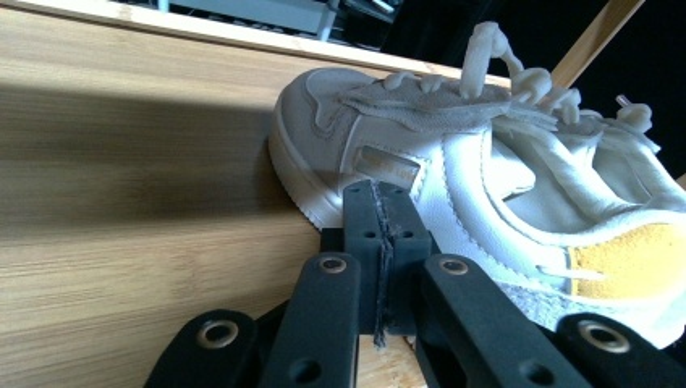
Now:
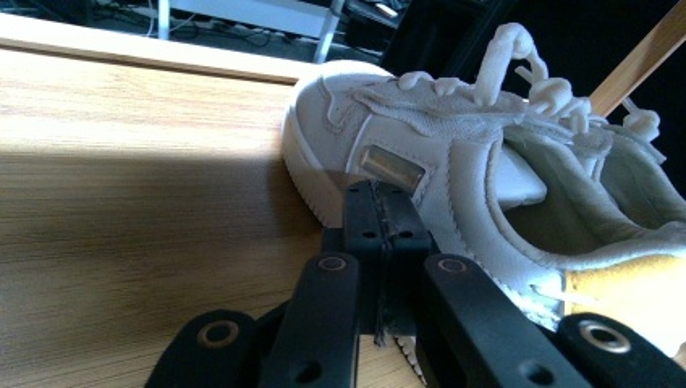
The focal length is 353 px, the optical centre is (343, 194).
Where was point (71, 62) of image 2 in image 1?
[81, 24]
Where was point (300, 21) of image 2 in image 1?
[297, 16]
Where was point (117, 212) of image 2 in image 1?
[122, 135]
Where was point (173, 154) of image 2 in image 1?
[168, 98]
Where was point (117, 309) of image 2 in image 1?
[123, 199]
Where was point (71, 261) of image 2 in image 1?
[87, 165]
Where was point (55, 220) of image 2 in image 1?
[73, 137]
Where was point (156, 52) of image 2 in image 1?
[155, 20]
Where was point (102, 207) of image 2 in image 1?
[110, 131]
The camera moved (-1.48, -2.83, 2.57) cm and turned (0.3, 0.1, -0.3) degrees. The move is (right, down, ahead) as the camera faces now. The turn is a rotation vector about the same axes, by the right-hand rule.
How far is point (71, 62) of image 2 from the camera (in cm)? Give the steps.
Match in image 1: (81, 24)
Lens distortion: small
Without the rotation = (81, 24) rotated by (-0.3, -0.1, 0.3) degrees = (82, 25)
Disparity in y = 25 - 62 = -37 px
Pixels from centre = 25 - 194 = -169 px
Depth = (focal length * move down - pixels from centre * move ahead) / disparity = (353 * (-2.83) - (-169) * 2.57) / (-37) = (-998.99 - (-434.33)) / (-37) = -564.66 / (-37) = 15.3 cm
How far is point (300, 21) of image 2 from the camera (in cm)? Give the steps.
Match in image 1: (297, 16)
Lens distortion: small
Without the rotation = (297, 16) rotated by (-0.3, -0.1, 0.3) degrees = (297, 18)
Disparity in x = 297 - 300 = -3 px, too small to triangulate
Depth by eye ≈ 180.4 cm
